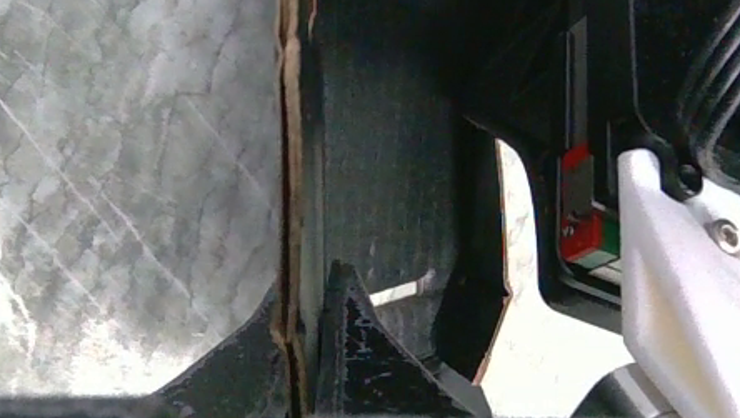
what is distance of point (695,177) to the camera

Roughly 0.108 meters.

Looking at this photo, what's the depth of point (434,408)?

Roughly 0.077 meters.

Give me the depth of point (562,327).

Roughly 0.304 meters.

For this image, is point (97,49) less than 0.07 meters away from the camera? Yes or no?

No.

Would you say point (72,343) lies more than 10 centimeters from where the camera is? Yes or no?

Yes.

